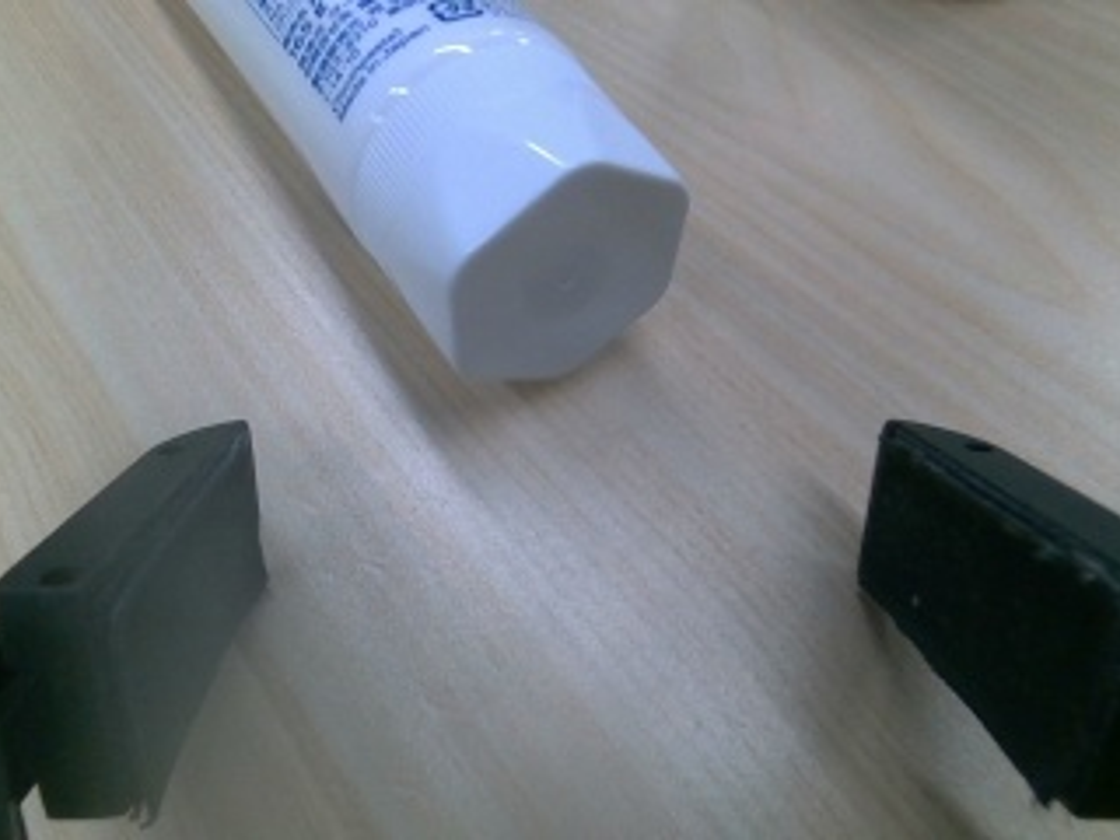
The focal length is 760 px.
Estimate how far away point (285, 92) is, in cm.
11.3
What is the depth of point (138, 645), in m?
0.063
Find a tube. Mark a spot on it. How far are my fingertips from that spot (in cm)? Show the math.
Where the fingertips would meet: at (555, 477), depth ≈ 11.2 cm
Tube: at (509, 197), depth ≈ 8.7 cm
Ahead = object depth - fingertip depth = 8.7 - 11.2 = -2.5 cm
Right of the fingertips ≈ -0.7 cm
Down from the fingertips ≈ -3.4 cm
Straight-line distance = √(ahead² + right² + down²) = √((-2.5)² + (-0.7)² + (-3.4)²) = 4.3 cm
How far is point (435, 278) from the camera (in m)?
0.092
